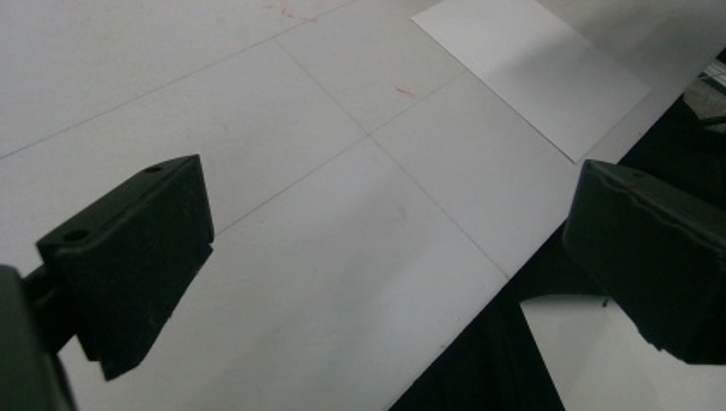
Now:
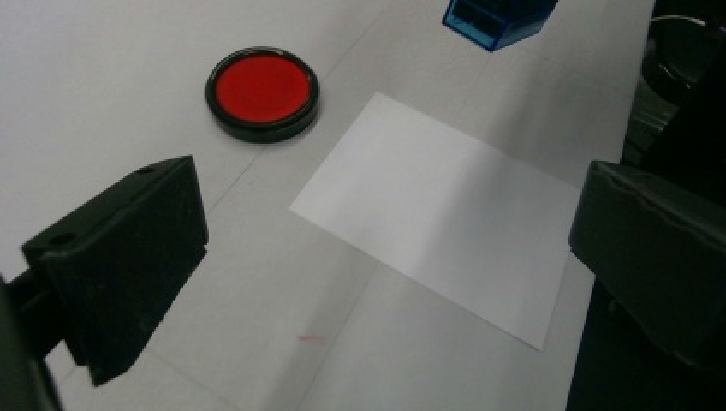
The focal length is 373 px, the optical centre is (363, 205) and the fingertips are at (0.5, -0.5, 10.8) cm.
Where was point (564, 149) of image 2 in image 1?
[641, 57]
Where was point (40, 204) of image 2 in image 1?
out of view
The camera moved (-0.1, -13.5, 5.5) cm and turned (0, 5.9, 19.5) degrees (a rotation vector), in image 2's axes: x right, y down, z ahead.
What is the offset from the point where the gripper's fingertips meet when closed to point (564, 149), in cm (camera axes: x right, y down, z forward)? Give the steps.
In image 1: (641, 57)
Lens distortion: small
Without the rotation = (641, 57) rotated by (0, -5.9, -19.5) degrees = (526, -7)
Disparity in y = -7 - 149 = -156 px
Pixels from centre = -7 - 205 = -212 px
Depth = (focal length × move down - pixels from centre × move ahead) / disparity = (373 × (-13.5) - (-212) × 5.5) / (-156) = (-5035.5 - (-1166)) / (-156) = -3869.5 / (-156) = 24.8 cm
Right of the camera ≈ 13.5 cm
Down from the camera ≈ -3.8 cm
From the fingertips = (right, down, depth) - fingertips = (13.5, -3.8, 24.8) - (0.5, -0.5, 10.8) = (13.0, -3.3, 14.0) cm
Between the fingers? no
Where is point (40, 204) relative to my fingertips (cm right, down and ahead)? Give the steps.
In image 1: out of view, so can't triangulate
Depth by eye ≈ 19.3 cm
Right of the camera ≈ -16.9 cm
Down from the camera ≈ -0.1 cm
From the fingertips = (right, down, depth) - fingertips = (-16.9, -0.1, 19.3) - (0.5, -0.5, 10.8) = (-17.4, 0.4, 8.5) cm
Between the fingers? no
